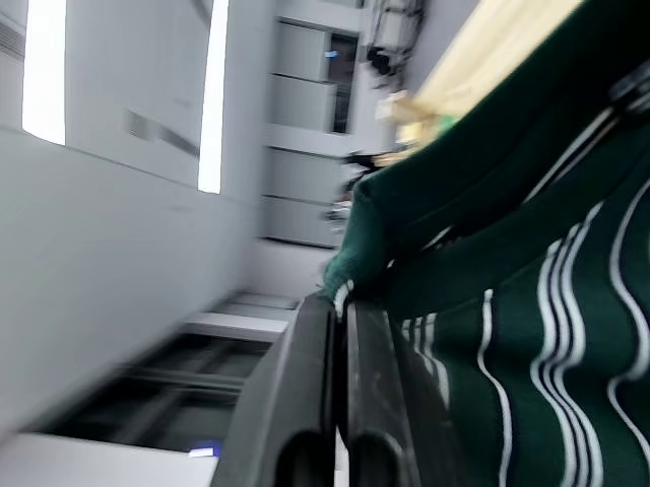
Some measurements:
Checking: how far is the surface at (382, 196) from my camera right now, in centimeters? approximately 9.2 cm
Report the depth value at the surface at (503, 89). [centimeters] approximately 8.8 cm
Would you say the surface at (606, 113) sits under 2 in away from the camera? no
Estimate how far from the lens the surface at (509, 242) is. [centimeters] approximately 10.0 cm
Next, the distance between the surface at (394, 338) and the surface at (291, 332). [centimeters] approximately 2.4 cm
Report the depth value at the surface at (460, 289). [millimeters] approximately 103 mm
